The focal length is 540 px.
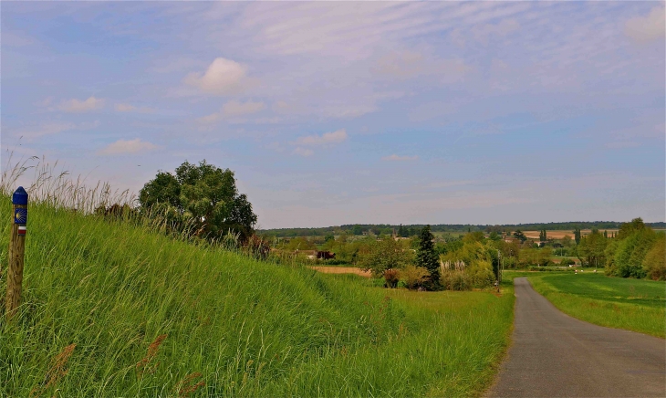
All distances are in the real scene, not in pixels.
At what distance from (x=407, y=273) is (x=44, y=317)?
167ft

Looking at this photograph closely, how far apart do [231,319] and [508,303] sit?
124 feet

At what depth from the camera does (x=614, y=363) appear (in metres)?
11.5

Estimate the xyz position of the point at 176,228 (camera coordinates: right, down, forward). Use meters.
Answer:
(-3.71, 0.70, 12.69)

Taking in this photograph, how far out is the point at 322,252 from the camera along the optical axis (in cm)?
2006

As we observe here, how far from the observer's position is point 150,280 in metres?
8.63

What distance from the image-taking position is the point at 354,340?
12078 millimetres

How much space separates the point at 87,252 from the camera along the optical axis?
838 cm

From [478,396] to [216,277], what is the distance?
207 inches

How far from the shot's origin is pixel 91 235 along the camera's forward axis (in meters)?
8.62

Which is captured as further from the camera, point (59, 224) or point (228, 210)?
point (228, 210)

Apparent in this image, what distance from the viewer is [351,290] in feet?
52.0

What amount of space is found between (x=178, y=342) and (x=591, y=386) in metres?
6.66

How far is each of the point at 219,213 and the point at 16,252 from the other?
41953mm

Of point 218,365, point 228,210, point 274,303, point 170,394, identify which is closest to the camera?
point 170,394

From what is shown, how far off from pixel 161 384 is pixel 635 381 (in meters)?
8.02

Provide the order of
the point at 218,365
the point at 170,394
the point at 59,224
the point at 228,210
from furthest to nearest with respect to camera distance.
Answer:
1. the point at 228,210
2. the point at 59,224
3. the point at 218,365
4. the point at 170,394

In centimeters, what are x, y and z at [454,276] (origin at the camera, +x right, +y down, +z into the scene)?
(1534, 971, 6744)

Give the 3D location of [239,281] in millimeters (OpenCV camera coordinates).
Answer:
(-1879, 1659, 10758)

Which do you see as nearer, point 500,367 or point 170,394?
point 170,394

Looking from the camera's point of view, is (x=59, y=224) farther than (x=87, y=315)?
Yes

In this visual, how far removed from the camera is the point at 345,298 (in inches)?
579

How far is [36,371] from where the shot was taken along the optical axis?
556 cm
